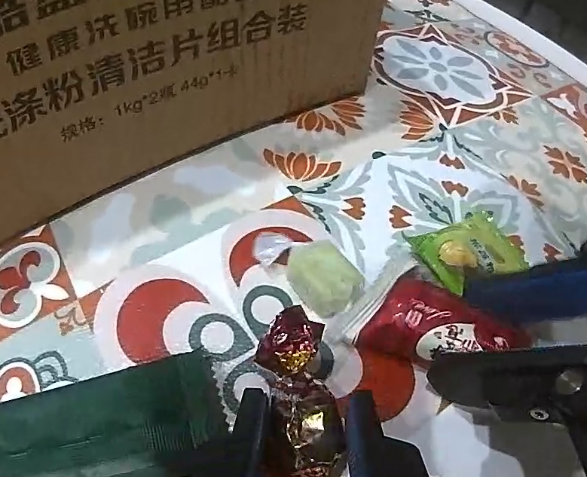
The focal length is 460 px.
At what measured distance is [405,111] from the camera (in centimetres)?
22.4

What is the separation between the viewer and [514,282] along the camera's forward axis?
0.422ft

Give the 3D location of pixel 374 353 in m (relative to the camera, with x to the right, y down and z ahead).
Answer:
(0.026, 0.036, 0.142)

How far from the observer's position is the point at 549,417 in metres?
0.09

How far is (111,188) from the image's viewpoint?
18.3 cm

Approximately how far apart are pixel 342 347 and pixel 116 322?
0.247 ft

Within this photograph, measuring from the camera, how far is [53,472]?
9.9cm

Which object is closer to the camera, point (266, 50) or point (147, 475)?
point (147, 475)

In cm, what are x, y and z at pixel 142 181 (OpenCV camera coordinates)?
(-6.3, -2.4, 18.6)

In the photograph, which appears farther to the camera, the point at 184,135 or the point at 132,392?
the point at 184,135

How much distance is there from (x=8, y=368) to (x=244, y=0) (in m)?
0.15

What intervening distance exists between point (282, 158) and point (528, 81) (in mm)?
186

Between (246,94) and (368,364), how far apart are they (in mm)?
119

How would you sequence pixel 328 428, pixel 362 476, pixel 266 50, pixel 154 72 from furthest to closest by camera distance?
1. pixel 266 50
2. pixel 154 72
3. pixel 328 428
4. pixel 362 476

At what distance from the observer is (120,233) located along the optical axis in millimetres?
169

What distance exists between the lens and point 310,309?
0.15 meters

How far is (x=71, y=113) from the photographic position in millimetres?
143

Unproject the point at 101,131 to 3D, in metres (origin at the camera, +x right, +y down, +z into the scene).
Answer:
(-0.070, -0.040, 0.157)

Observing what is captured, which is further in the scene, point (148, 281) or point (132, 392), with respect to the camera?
point (148, 281)

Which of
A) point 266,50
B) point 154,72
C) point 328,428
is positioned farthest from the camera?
point 266,50

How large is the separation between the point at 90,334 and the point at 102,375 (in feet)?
0.08

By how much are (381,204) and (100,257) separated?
0.364 feet

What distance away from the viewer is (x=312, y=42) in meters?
0.19
